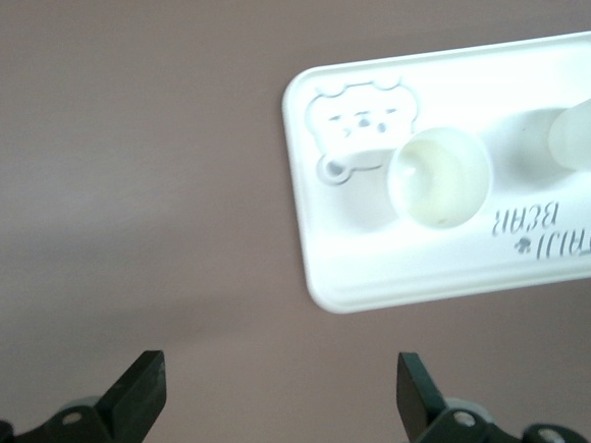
(1) What's the distance from my viewpoint to pixel (500,172)? Answer in centimeters.
Solution: 36.1 cm
(2) Please tell me the depth of pixel (524,166) as seen from the camera. Answer in centimeters.
Solution: 36.0 cm
(3) distance camera pixel (321,411)
Answer in centimeters.
Solution: 38.4 cm
(4) What depth does the camera see pixel (135,224) at? Answer in centimeters.
Solution: 36.7 cm
